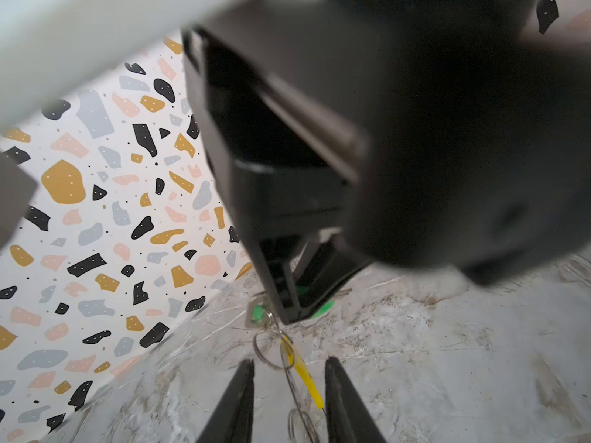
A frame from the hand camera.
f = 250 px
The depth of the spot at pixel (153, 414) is 36.8 cm.
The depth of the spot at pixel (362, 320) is 38.2 cm.
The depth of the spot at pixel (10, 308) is 38.0 cm.
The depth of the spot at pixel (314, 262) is 10.7 cm.
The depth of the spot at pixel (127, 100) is 45.4 cm.
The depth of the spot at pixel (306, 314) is 10.9 cm.
